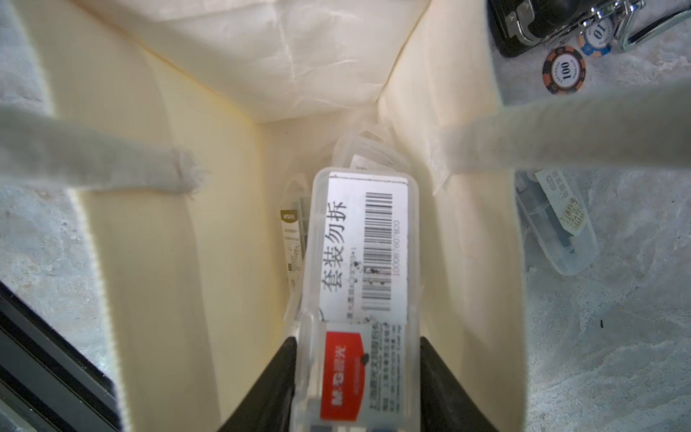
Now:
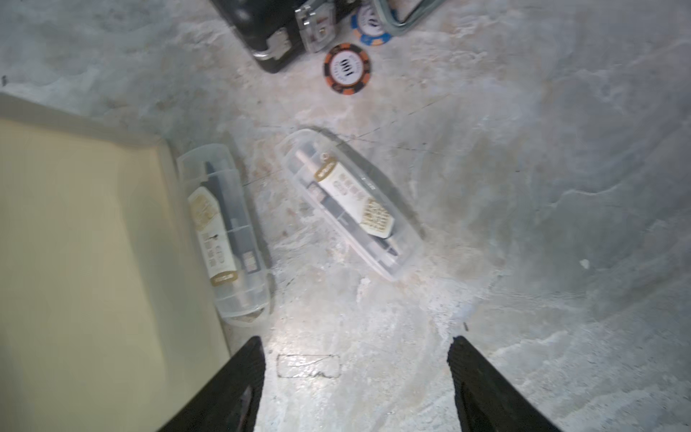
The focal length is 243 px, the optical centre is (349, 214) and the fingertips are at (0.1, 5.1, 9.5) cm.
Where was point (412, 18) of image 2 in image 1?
[637, 40]
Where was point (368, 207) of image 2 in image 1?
[569, 206]
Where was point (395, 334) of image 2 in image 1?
[546, 320]
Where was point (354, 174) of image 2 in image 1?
[563, 173]
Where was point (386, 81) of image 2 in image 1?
[592, 93]
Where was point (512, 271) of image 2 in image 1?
[647, 285]
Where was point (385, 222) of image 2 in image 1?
[579, 222]
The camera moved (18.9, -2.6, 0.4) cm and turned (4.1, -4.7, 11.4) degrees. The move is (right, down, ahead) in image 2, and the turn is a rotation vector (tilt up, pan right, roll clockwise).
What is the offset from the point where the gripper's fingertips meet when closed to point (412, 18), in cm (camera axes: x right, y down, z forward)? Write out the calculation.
Same point in image 1: (637, 40)
Lens distortion: small
Without the rotation = (637, 40) rotated by (-4.1, 4.7, -11.4) degrees = (628, -7)
Parallax in x = 628 - 412 = 216 px
Pixels from centre = 628 - 349 = 279 px
Depth = (focal length * move right - pixels from centre * move ahead) / parallax = (243 * 18.9 - 279 * 0.4) / 216 = (4592.7 - 111.6) / 216 = 4481.1 / 216 = 20.7 cm
Right of the camera ≈ 5.3 cm
Down from the camera ≈ -15.6 cm
From the fingertips = (right, down, depth) - fingertips = (5.3, -15.6, 20.7) - (0.1, 5.1, 9.5) = (5.2, -20.7, 11.2) cm
Between the fingers? no
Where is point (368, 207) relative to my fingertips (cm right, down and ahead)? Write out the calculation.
Same point in image 1: (569, 206)
Lens distortion: small
Without the rotation = (569, 206) rotated by (-4.1, 4.7, -11.4) degrees = (602, 175)
Parallax in x = 602 - 368 = 234 px
Pixels from centre = 602 - 349 = 253 px
Depth = (focal length * move right - pixels from centre * move ahead) / parallax = (243 * 18.9 - 253 * 0.4) / 234 = (4592.7 - 101.2) / 234 = 4491.5 / 234 = 19.2 cm
Right of the camera = (x - centre x) * depth / focal length = (368 - 349) * 19.2 / 243 = 1.5 cm
Down from the camera = (y - centre y) * depth / focal length = (207 - 214) * 19.2 / 243 = -0.6 cm
From the fingertips = (right, down, depth) - fingertips = (1.5, -0.6, 19.2) - (0.1, 5.1, 9.5) = (1.4, -5.7, 9.7) cm
Between the fingers? no
